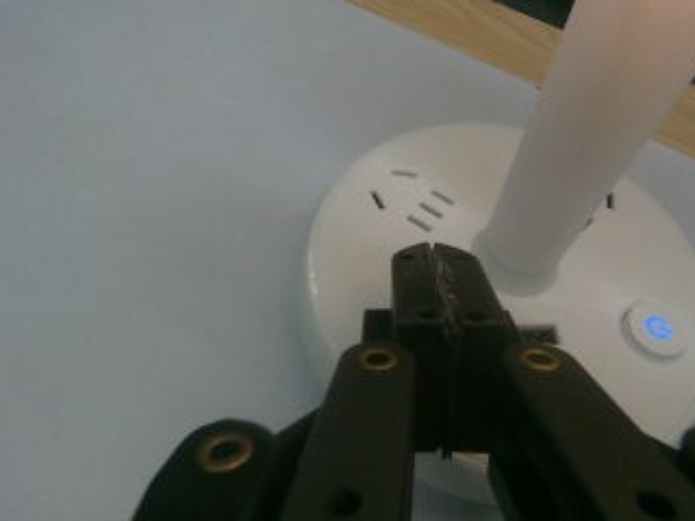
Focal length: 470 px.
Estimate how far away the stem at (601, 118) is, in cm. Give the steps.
Physical size ≈ 2.1 cm
Opposite edges: (545, 78), (641, 146)
Apparent size = √((641 − 545)² + (146 − 78)²) = 118 px
Distance = focal length × physical size ÷ apparent size = 470 × 2.1 ÷ 118 = 8.4 cm
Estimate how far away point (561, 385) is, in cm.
6.4
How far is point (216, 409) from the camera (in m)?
0.131
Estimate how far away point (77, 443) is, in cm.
12.3
